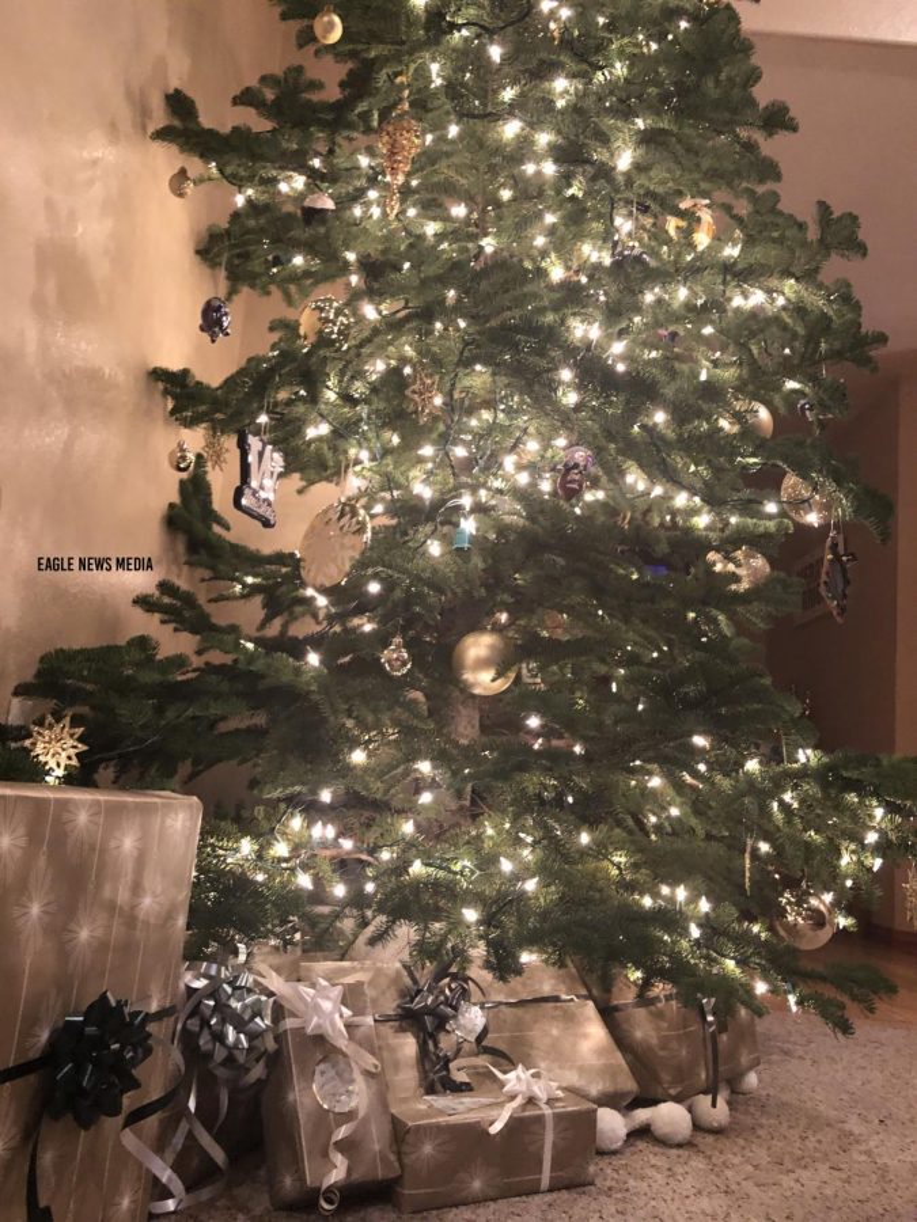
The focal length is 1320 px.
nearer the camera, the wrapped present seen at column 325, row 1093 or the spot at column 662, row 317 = wrapped present seen at column 325, row 1093
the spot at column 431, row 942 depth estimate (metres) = 1.74
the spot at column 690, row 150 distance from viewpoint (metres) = 2.00
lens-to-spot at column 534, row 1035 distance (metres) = 1.90
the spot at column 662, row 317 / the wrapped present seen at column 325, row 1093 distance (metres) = 1.18
